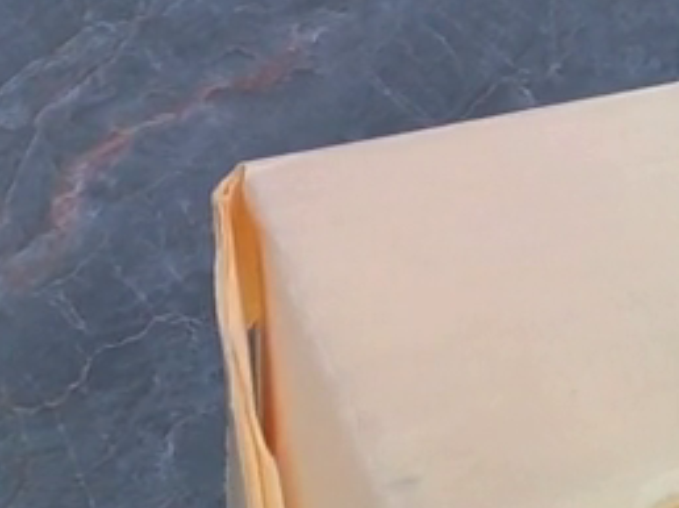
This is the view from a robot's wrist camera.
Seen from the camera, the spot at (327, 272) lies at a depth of 75 mm.
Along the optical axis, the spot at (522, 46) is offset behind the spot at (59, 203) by 50 mm.
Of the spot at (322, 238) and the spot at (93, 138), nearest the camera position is the spot at (322, 238).
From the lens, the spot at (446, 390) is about 68 mm away.
